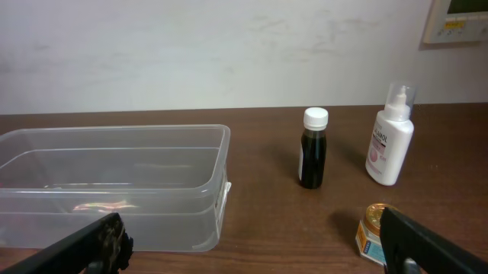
I'd like to know the width of the dark bottle.
Answer:
Around 3.2cm
Camera-to-dark bottle range?
Answer:
Around 30.8cm
Taking depth into account, what's the distance between the container at (367, 237) and the dark bottle at (316, 119)?
Answer:
Around 14.1cm
